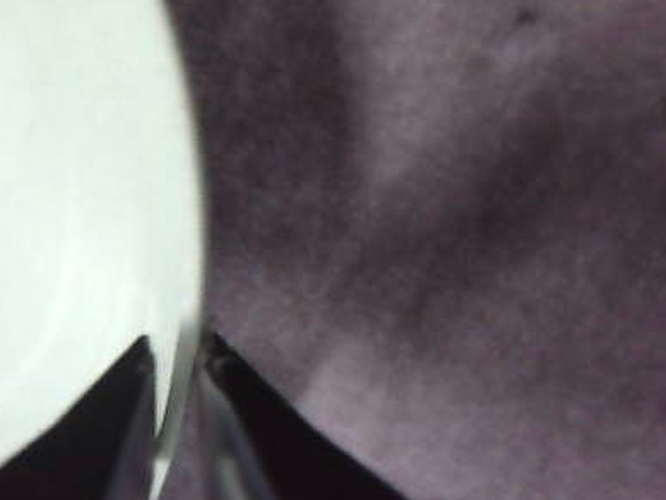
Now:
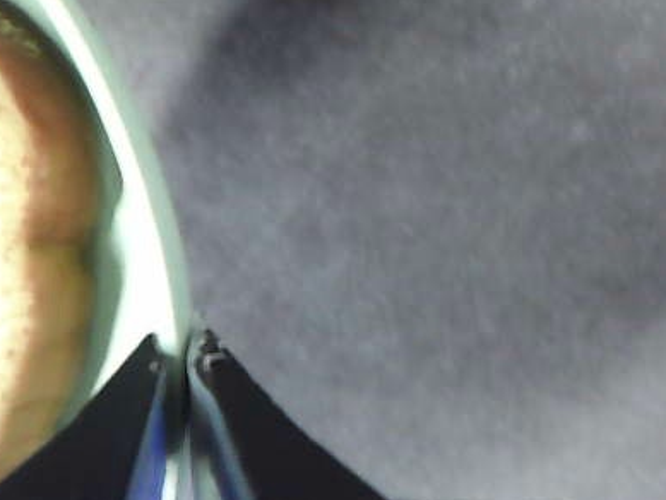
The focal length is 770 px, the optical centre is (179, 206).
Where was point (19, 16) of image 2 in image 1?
out of view
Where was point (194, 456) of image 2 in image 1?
on the gripper
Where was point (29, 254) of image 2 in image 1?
out of view
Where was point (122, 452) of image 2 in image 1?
on the gripper
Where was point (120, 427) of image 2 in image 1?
on the gripper
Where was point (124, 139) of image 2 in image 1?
moved
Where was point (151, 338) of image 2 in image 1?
on the gripper
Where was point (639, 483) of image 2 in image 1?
out of view
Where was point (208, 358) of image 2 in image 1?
on the gripper
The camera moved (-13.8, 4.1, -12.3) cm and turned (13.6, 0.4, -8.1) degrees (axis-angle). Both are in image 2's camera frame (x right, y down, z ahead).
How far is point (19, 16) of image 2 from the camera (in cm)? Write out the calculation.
Same point in image 1: out of view, so can't triangulate
Depth ≈ 16.2 cm
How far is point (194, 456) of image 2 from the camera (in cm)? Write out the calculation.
Same point in image 1: it moves with the camera, so can't triangulate
Depth ≈ 11.1 cm
